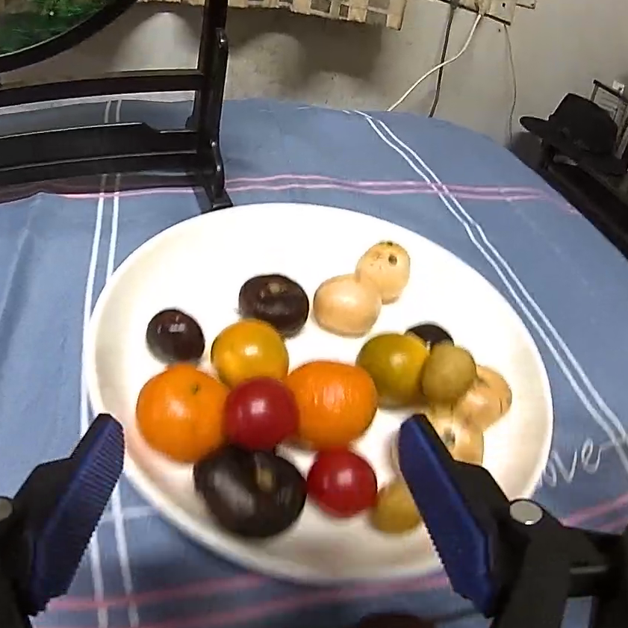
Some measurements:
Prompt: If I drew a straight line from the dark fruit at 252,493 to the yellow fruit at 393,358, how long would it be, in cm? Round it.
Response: 10

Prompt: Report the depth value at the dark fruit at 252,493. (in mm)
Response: 162

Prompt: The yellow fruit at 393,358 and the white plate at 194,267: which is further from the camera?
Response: white plate

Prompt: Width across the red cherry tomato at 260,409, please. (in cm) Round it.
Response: 3

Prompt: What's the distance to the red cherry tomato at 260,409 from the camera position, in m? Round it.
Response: 0.17

